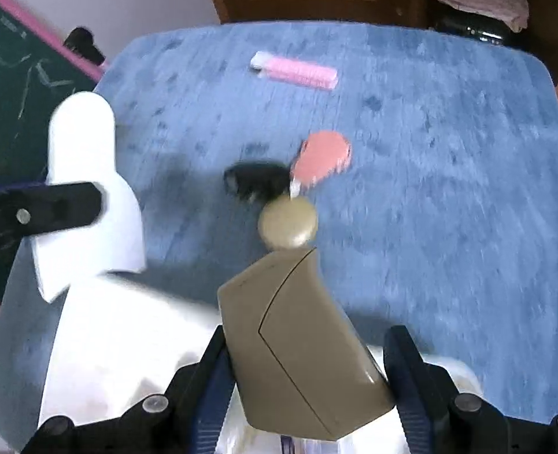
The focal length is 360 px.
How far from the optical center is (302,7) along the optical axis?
1.276m

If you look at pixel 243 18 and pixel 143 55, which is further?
pixel 243 18

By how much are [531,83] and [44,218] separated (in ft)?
1.558

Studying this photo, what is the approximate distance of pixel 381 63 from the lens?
378 mm

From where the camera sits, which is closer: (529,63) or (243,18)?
(529,63)

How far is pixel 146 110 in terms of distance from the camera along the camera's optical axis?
43.0 cm

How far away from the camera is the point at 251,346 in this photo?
9.7cm

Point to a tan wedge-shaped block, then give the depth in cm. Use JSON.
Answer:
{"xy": [302, 348], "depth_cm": 9.4}

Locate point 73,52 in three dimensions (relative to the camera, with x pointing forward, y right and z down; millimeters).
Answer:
(563, -415, -345)

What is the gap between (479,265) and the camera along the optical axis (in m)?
0.266

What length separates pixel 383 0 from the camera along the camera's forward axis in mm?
1121

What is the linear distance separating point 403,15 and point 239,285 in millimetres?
1423

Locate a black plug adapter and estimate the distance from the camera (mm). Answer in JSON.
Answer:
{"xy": [253, 179], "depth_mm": 319}

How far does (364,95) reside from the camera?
14.29 inches

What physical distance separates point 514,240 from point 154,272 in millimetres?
337

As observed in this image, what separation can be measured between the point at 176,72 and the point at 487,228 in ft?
1.401

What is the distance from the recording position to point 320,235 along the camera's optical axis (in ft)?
1.016

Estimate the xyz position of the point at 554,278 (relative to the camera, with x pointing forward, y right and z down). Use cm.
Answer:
(24.3, 24.0, 4.3)

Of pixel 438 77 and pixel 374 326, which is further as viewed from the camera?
pixel 438 77
